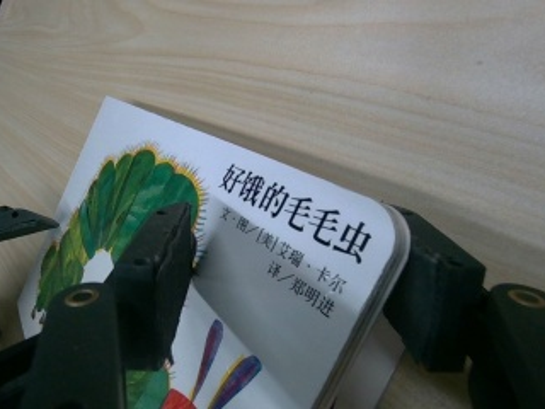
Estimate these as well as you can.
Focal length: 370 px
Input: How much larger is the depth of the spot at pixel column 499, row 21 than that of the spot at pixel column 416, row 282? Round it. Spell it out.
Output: four centimetres
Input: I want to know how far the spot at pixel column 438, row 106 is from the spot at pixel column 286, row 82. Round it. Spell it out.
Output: six centimetres
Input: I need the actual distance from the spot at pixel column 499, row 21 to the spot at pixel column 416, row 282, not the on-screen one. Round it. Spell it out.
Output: nine centimetres
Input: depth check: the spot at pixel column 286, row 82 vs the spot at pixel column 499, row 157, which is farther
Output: the spot at pixel column 286, row 82
